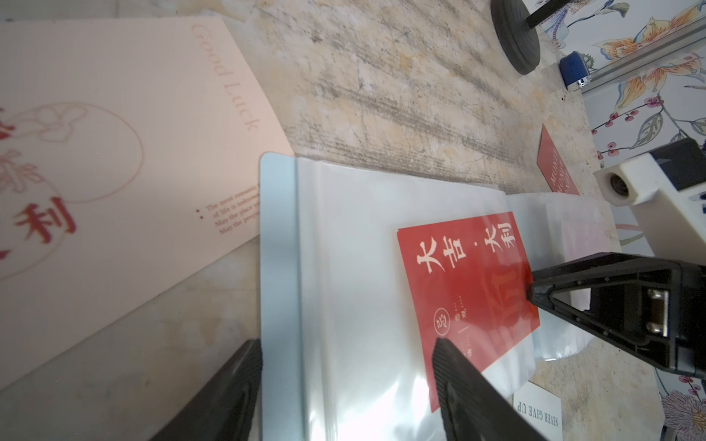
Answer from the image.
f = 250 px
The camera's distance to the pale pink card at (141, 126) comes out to 91 mm.
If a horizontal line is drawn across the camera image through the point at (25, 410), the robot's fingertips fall above it.
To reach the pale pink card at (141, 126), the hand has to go left.
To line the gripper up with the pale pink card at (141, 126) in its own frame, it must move 74 mm up.
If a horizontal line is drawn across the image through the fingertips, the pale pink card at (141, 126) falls above it.
